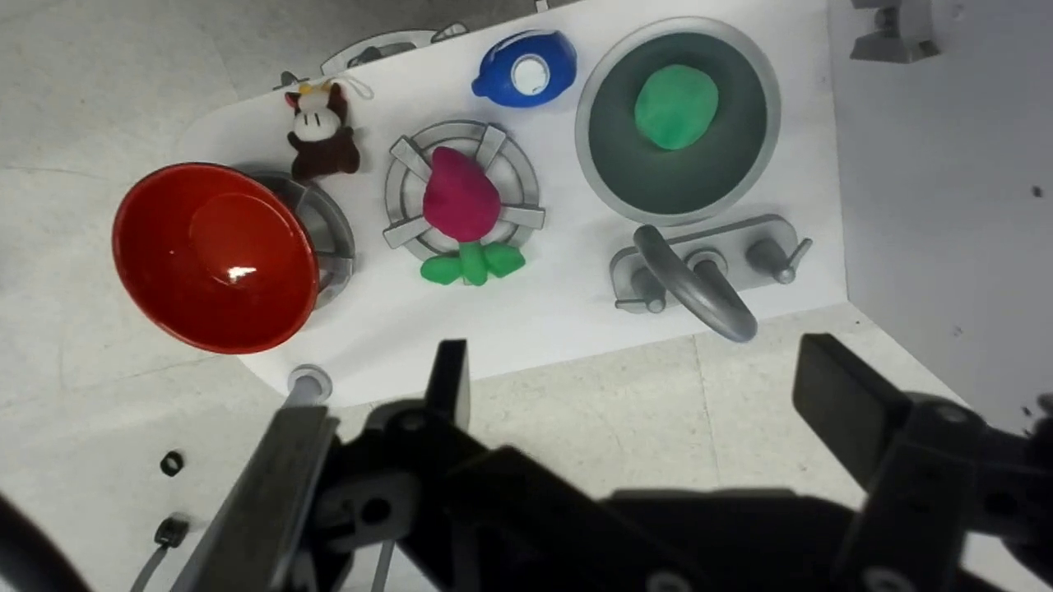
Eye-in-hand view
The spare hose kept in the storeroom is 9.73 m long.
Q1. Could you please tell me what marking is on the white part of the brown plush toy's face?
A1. Two short dark lines

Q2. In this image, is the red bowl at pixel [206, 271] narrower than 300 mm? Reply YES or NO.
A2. YES.

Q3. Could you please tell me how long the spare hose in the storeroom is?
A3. The spare hose in the storeroom is 9.73 m long.

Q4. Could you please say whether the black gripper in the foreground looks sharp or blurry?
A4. Somewhat blurry

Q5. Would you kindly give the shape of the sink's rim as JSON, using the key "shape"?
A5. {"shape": "round"}

